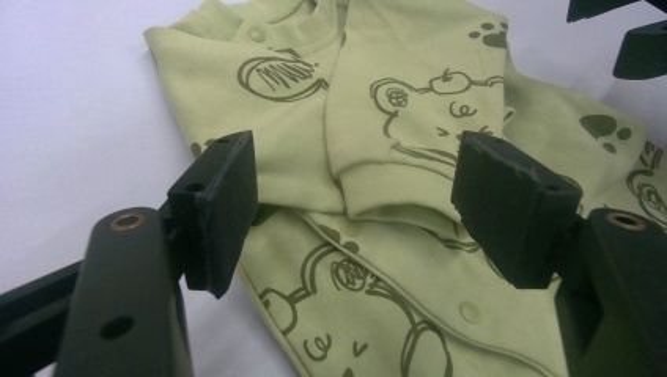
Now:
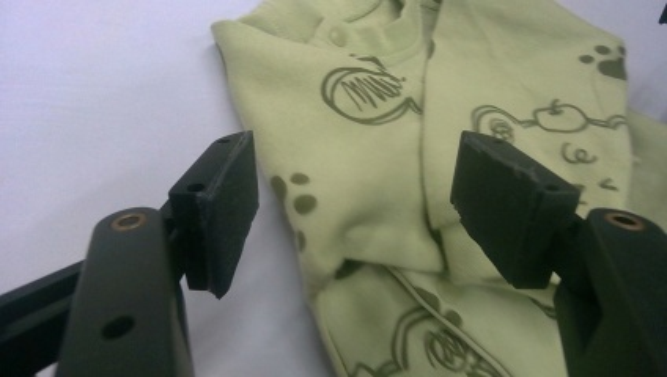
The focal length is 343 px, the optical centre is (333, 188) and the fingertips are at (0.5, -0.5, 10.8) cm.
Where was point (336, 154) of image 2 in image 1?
[248, 124]
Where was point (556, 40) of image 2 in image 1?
[448, 21]
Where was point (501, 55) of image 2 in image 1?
[403, 38]
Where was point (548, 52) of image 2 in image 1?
[443, 32]
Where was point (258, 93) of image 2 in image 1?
[183, 82]
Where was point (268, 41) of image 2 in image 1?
[192, 41]
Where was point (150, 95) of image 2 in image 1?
[92, 93]
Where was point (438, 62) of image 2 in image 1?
[348, 48]
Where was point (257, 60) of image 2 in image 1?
[182, 56]
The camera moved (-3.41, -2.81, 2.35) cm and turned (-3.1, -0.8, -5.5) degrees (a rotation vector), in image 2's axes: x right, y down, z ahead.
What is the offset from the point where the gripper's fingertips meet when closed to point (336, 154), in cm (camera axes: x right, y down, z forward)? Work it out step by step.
Match in image 1: (248, 124)
Lens distortion: small
Without the rotation = (248, 124) rotated by (3.1, 0.8, 5.5) degrees = (260, 97)
Shift in x = 260 - 336 = -76 px
Pixels from centre = 260 - 333 = -73 px
Depth = (focal length × move right - pixels from centre × move ahead) / shift = (343 × (-3.41) - (-73) × 2.35) / (-76) = (-1169.63 - (-171.55)) / (-76) = -998.08 / (-76) = 13.1 cm
Right of the camera = (x - centre x) × depth / focal length = (336 - 333) × 13.1 / 343 = 0.1 cm
Down from the camera = (y - centre y) × depth / focal length = (154 - 188) × 13.1 / 343 = -1.3 cm
From the fingertips = (right, down, depth) - fingertips = (0.1, -1.3, 13.1) - (0.5, -0.5, 10.8) = (-0.4, -0.8, 2.3) cm
Is that point where the fingertips would close? no
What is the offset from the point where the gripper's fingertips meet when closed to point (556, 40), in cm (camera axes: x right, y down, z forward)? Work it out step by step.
Match in image 1: (448, 21)
Lens distortion: small
Without the rotation = (448, 21) rotated by (3.1, 0.8, 5.5) degrees = (474, 9)
Shift in x = 474 - 556 = -82 px
Pixels from centre = 474 - 333 = 141 px
Depth = (focal length × move right - pixels from centre × move ahead) / shift = (343 × (-3.41) - 141 × 2.35) / (-82) = (-1169.63 - 331.35) / (-82) = -1500.98 / (-82) = 18.3 cm
Right of the camera = (x - centre x) × depth / focal length = (556 - 333) × 18.3 / 343 = 11.9 cm
Down from the camera = (y - centre y) × depth / focal length = (40 - 188) × 18.3 / 343 = -7.9 cm
From the fingertips = (right, down, depth) - fingertips = (11.9, -7.9, 18.3) - (0.5, -0.5, 10.8) = (11.4, -7.4, 7.5) cm
Is that point where the fingertips would close? no
